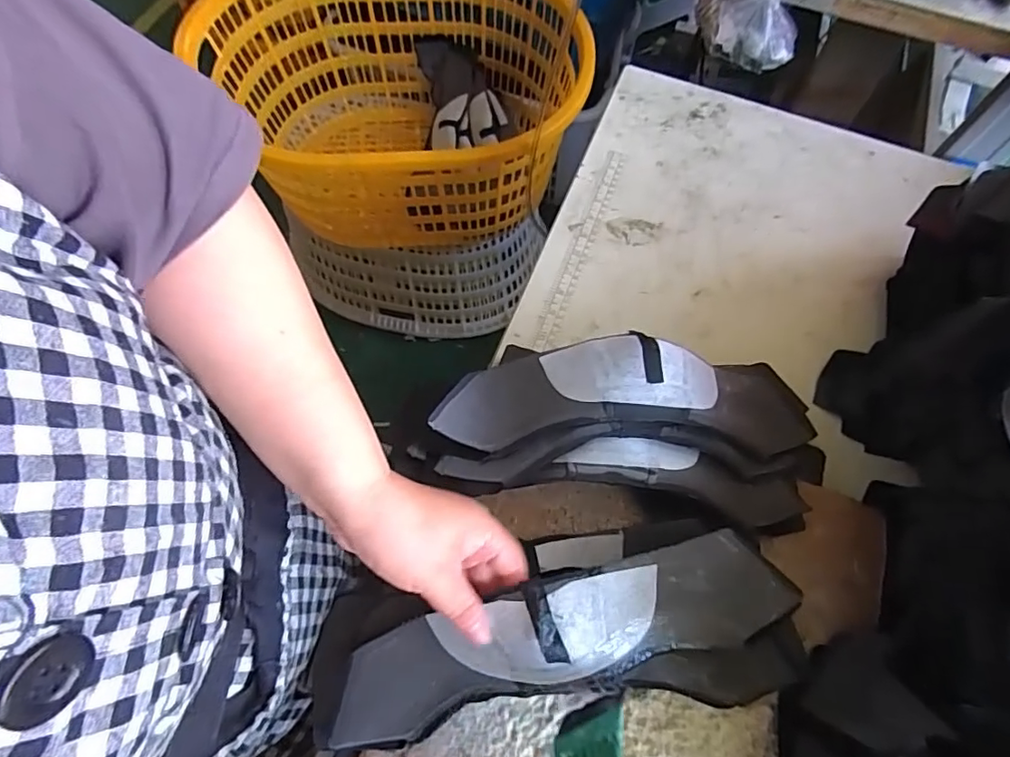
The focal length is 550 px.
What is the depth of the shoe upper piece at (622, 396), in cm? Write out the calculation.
Edges: (429, 416), (815, 430)
Actual span: about 31.1 cm
Apparent span = sqrt((815 - 429)^2 + (430 - 416)^2) = 386 px
Depth = focal length * actual span / apparent span = 550 * 31.1 / 386 = 44.3 cm
